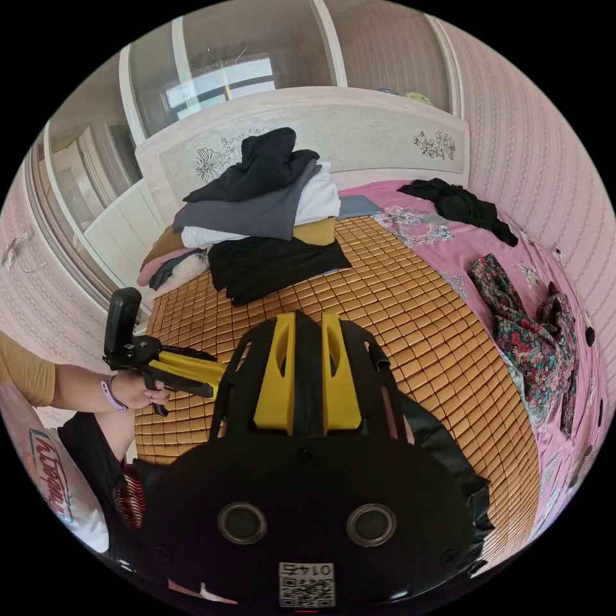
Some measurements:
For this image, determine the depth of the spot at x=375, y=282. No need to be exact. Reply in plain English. The image puts the spot at x=375, y=282 at a depth of 41 centimetres.
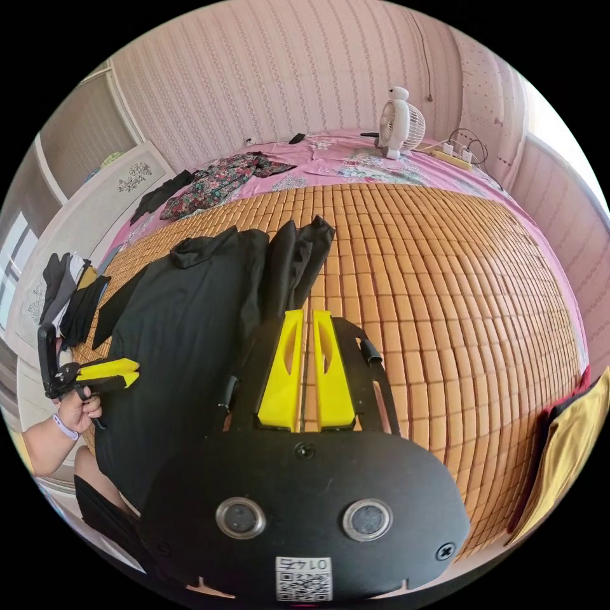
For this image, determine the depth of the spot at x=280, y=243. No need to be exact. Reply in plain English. The image puts the spot at x=280, y=243 at a depth of 31 centimetres.
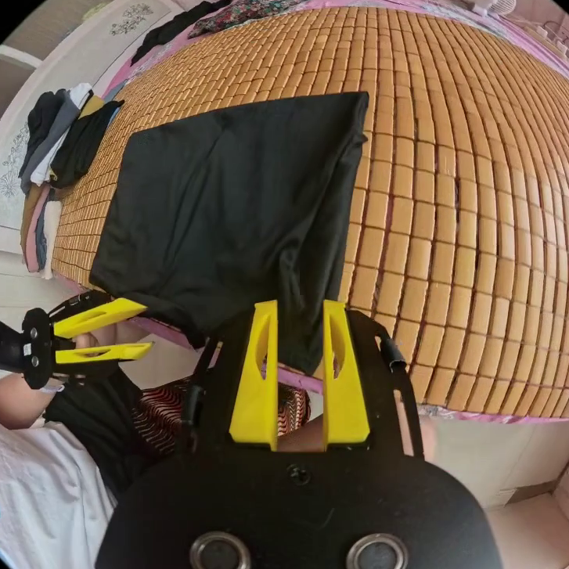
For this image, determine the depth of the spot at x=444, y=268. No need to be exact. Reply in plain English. The image puts the spot at x=444, y=268 at a depth of 20 centimetres.
